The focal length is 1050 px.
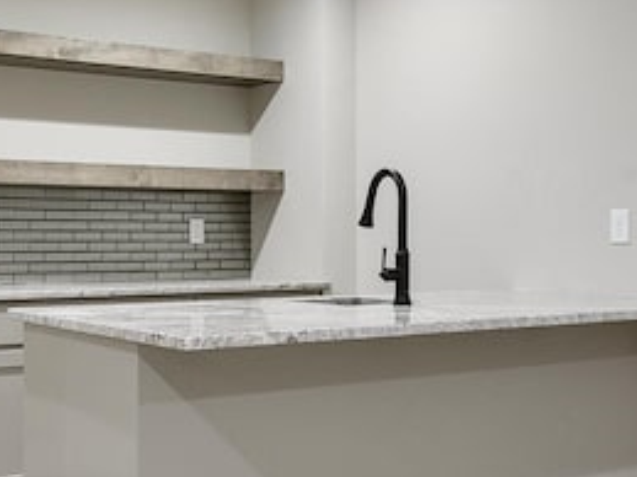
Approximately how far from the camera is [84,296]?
3953 millimetres

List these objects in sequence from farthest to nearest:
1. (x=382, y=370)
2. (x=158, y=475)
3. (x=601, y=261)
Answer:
(x=601, y=261) → (x=382, y=370) → (x=158, y=475)

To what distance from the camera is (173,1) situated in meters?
4.95

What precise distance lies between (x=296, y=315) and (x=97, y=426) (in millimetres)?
573

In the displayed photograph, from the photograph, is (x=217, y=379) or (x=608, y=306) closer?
(x=217, y=379)

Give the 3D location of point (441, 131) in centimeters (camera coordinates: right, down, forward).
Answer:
(51, -45, 441)

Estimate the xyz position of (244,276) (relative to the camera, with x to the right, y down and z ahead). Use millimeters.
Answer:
(-375, 191, 5252)

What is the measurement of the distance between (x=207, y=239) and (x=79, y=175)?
907 millimetres

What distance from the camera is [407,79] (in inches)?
180

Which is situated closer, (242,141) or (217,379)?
(217,379)

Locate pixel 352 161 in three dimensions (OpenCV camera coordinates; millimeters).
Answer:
(154, -357, 4831)

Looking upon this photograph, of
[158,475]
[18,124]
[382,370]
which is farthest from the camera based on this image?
[18,124]

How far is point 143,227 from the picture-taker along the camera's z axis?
4.87 m

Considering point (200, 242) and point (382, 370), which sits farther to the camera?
point (200, 242)

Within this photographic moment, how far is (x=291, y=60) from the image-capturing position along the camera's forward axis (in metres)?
4.95

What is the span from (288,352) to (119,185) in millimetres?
2143

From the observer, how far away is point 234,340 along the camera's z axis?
2151 millimetres

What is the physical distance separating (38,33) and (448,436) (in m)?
2.68

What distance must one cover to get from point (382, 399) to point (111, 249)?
2.31 metres

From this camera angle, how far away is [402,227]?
115 inches

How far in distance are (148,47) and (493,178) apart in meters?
1.62

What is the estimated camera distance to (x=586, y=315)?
2.81 meters

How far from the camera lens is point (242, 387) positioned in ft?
8.14
